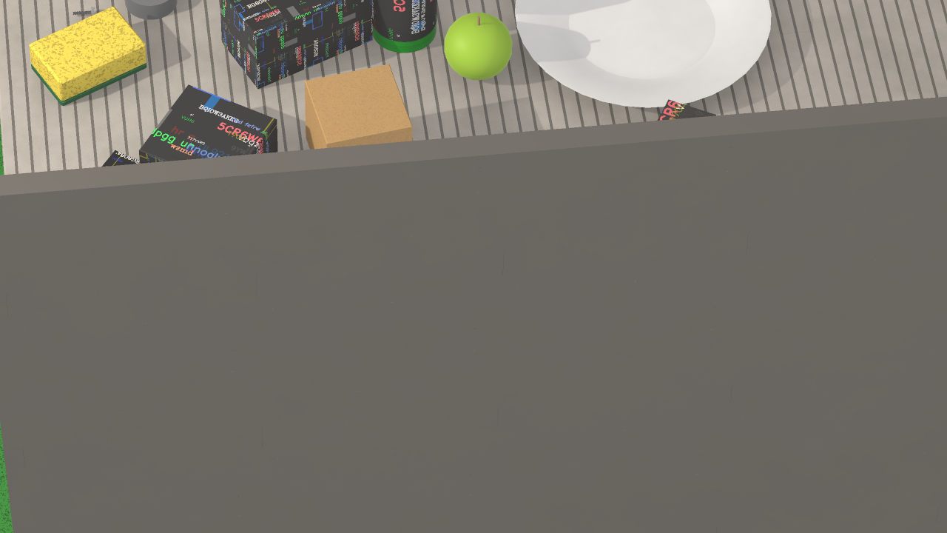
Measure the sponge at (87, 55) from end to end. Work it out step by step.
Actual size ≈ 9.8 cm
Edges: (39, 78), (136, 33)
Size in pixels = √((136 - 39)² + (78 - 33)²) = 107 px
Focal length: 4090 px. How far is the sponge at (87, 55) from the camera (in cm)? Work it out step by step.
Depth = focal length · actual size / size in pixels = 4090 · 9.8 / 107 = 374.6 cm
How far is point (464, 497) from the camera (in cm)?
335.2
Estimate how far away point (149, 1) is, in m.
3.829
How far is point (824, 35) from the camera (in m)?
3.842
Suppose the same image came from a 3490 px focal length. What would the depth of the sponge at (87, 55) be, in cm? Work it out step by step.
Depth = focal length · actual size / size in pixels = 3490 · 9.8 / 107 = 319.6 cm
